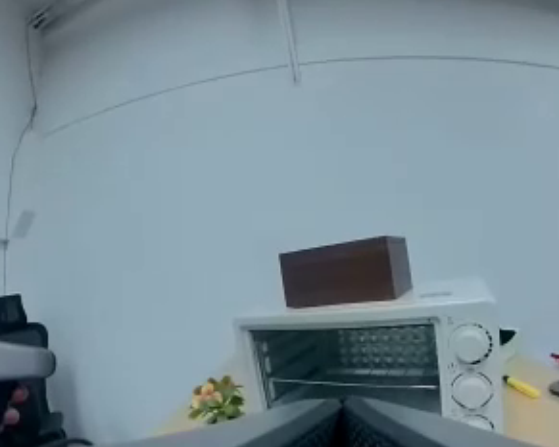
Query: 0.53 m: is point (214, 361) farther than that from the camera?
Result: yes
Query: Please tell me the depth of point (227, 93) as seen from the camera. [m] No need to be exact.
Result: 1.5
Query: distance camera point (106, 208)
[m] No need to be exact.
Result: 1.6
